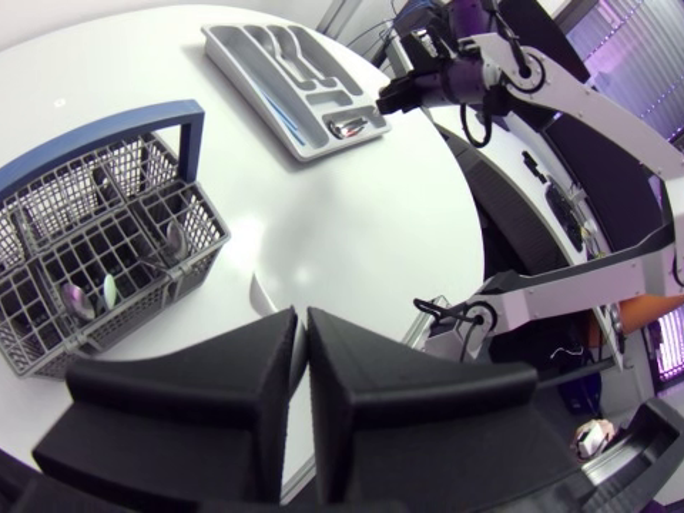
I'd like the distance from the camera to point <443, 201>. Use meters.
It's 0.697 meters away.
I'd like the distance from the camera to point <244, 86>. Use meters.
It's 0.486 meters away.
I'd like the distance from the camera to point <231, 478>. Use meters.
It's 0.031 meters away.
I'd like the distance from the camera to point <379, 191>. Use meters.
It's 0.587 meters away.
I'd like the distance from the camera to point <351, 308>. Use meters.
It's 0.448 meters away.
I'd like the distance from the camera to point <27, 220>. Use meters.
It's 0.164 meters away.
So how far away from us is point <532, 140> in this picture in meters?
Roughly 1.550 meters from the viewpoint.
